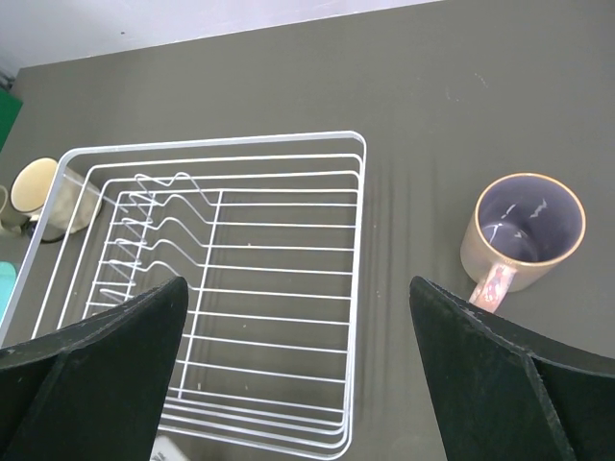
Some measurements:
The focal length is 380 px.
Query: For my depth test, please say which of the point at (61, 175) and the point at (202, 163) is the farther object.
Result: point at (202, 163)
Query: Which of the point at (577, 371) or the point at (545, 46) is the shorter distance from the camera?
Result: point at (577, 371)
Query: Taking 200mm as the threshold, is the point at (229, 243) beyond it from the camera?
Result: Yes.
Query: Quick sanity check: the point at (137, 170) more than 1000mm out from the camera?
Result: No.
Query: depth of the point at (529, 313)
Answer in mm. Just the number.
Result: 394
